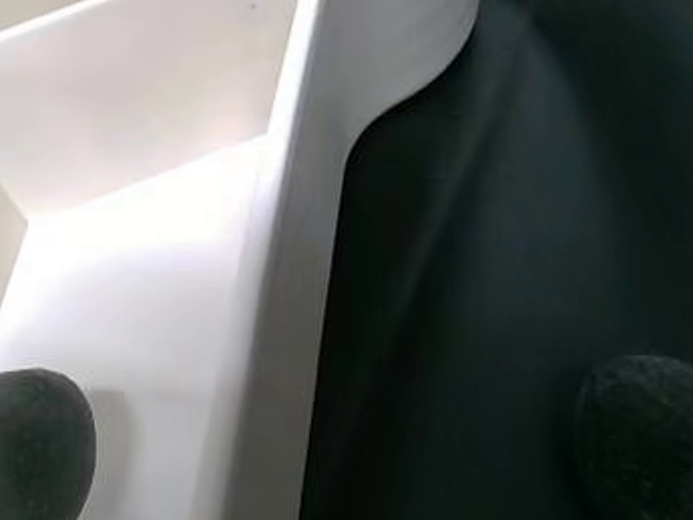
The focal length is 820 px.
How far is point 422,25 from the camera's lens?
12.9cm

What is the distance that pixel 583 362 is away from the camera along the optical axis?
112 mm

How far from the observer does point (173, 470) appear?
0.106 m

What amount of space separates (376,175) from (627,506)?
0.069 m

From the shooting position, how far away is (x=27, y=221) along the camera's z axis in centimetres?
14.0

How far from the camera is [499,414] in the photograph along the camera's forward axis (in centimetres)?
10.9

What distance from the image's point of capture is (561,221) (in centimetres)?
12.6

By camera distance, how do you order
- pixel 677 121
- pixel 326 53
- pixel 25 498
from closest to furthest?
pixel 25 498, pixel 326 53, pixel 677 121

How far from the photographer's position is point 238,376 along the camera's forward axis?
0.230 feet

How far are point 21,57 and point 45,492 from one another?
0.070m

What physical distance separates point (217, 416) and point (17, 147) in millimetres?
82

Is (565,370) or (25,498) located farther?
(565,370)

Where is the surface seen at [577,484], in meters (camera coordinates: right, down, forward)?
(0.028, 0.028, 0.102)

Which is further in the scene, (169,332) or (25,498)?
(169,332)

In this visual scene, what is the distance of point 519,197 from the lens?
0.130m

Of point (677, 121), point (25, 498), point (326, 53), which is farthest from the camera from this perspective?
point (677, 121)

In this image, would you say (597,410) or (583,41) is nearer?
(597,410)

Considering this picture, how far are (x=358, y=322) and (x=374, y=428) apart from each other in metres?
0.018

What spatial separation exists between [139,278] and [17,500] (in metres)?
0.057

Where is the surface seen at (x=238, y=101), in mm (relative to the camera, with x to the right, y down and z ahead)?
(-18, -26, 135)

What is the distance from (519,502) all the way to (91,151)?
3.47 inches

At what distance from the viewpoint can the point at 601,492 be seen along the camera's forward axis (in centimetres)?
9.4

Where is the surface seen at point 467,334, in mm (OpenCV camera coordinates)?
(17, 11, 117)
